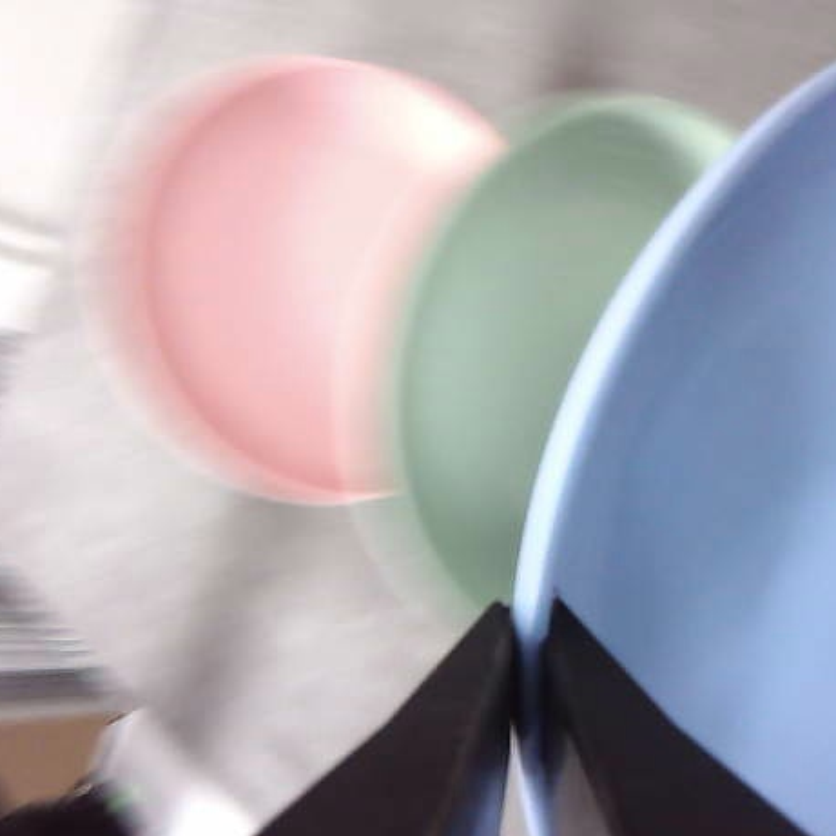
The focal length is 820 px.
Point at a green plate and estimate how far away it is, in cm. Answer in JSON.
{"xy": [528, 262], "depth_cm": 27.2}
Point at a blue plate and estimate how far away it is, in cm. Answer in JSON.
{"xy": [809, 503], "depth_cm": 18.3}
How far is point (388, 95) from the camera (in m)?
0.36
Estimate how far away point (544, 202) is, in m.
0.27
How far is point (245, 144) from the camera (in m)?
0.37
